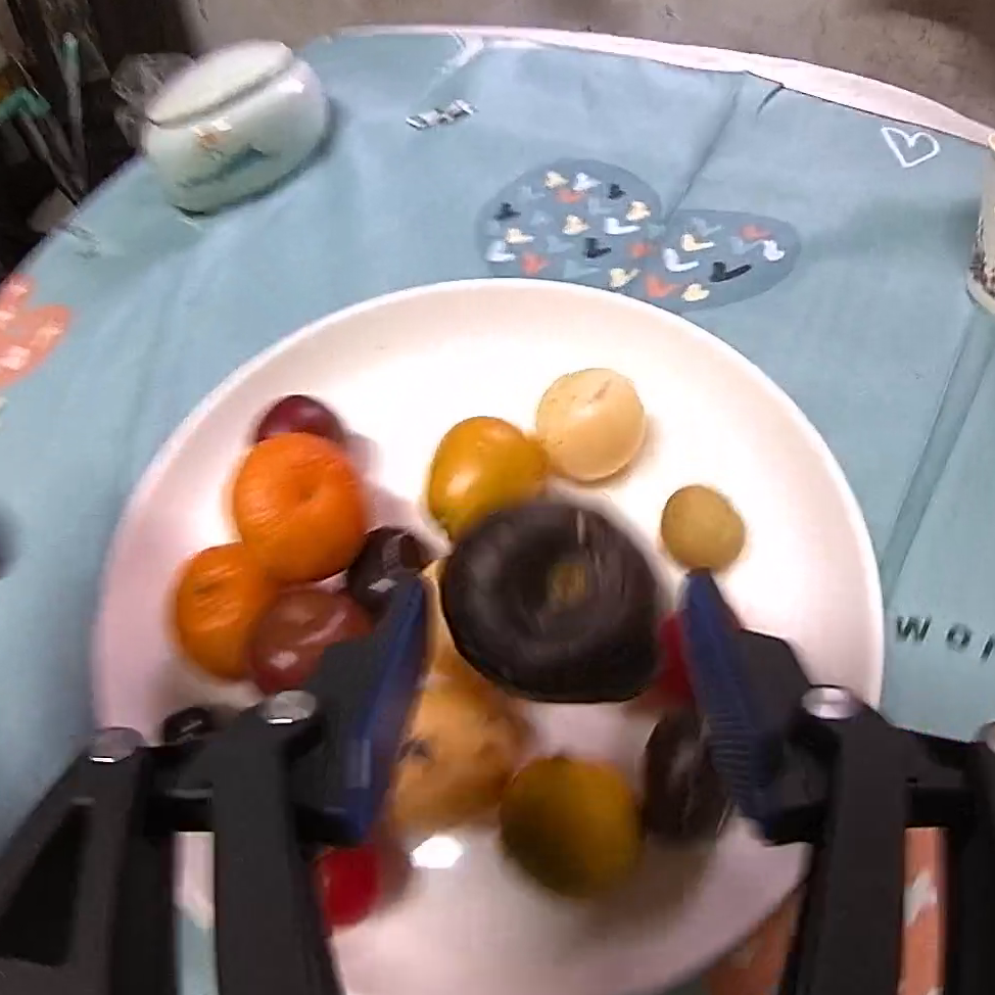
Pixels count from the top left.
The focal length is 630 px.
Is the white plate or the dark round fruit at <549, 596> the nearer one?
(a) the white plate
(b) the dark round fruit

(b)

Can you estimate how wide the dark round fruit at <549, 596> actually is?
(a) 4 centimeters
(b) 7 centimeters

(a)

